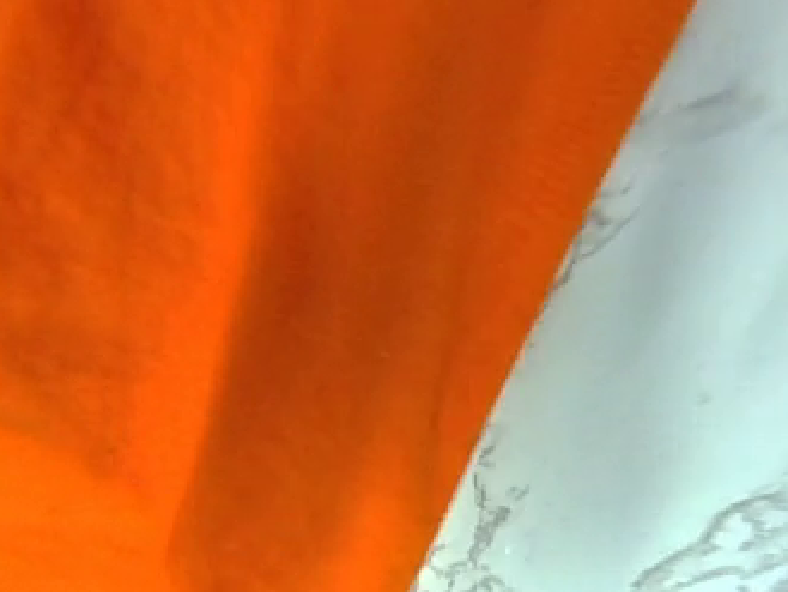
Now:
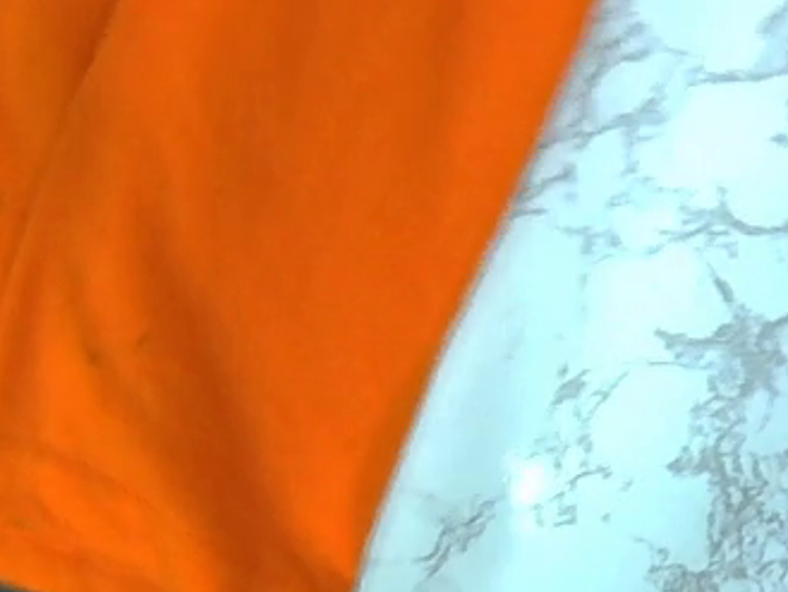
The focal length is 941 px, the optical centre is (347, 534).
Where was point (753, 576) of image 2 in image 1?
out of view
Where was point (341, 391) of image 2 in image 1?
out of view
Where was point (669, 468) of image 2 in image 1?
out of view
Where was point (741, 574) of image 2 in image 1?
out of view
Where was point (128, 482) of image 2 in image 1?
out of view
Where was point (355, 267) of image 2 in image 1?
out of view
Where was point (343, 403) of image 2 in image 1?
out of view
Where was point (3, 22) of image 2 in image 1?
out of view
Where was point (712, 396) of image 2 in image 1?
out of view
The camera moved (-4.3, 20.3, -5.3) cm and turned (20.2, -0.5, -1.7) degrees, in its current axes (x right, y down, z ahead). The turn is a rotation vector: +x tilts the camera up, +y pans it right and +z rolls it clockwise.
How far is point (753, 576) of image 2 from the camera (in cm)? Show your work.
Same point in image 1: out of view, so can't triangulate
Depth ≈ 24.9 cm
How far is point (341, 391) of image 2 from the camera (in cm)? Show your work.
Same point in image 1: out of view, so can't triangulate
Depth ≈ 23.6 cm
